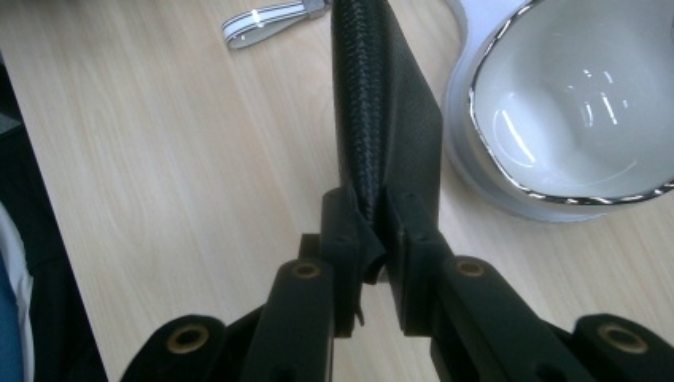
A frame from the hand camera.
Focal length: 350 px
Operator: Quick sanity check: the table at <175, 182> more than 10 cm out from the camera?
Robot: Yep.
Operator: Am I right that the black wallet at <385, 120> is closer to the camera than the white bowl at <574, 96>, or not?
Robot: Yep.
Operator: Please tell me the depth of the key strap at <263, 24> as seen from the camera.
Robot: 28 cm.
Operator: Is the camera closer to the point at <216, 124> than to the point at <393, 115>?
Robot: Nope.
Operator: Distance from camera to the point at <482, 298>: does it exceed 10 cm?
Robot: Nope.
